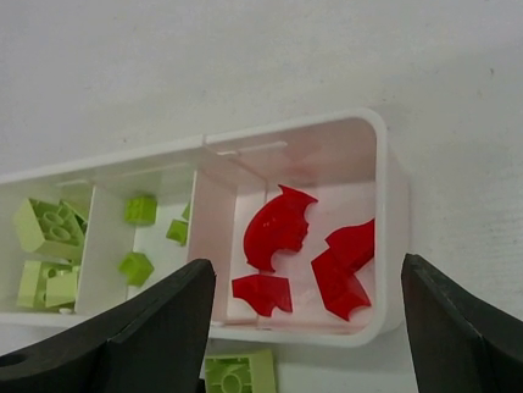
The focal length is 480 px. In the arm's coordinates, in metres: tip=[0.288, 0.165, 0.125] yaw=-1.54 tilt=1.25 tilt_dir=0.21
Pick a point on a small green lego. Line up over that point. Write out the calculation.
Small green lego: pixel (135, 265)
Going straight down, the gripper lands at: (365, 286)
Gap right in the picture ~ -0.177 m
Gap up in the picture ~ 0.035 m
Picture right, in the arm's axes = (cos(yaw), sin(yaw)) = (cos(-1.54), sin(-1.54)) = (0.031, -1.000)
Picture up, in the arm's axes = (-sin(yaw), cos(yaw)) = (1.000, 0.031)
Move = gap right * picture right + gap up * picture up = -0.177 * (0.031, -1.000) + 0.035 * (1.000, 0.031) = (0.030, 0.178) m
Target = tip + move = (0.288, 0.165) + (0.030, 0.178) = (0.318, 0.343) m
Distance to move = sqrt(0.030**2 + 0.178**2) = 0.181 m
Lined up before moving (within 0.02 m)? 0.181 >= 0.02, so no
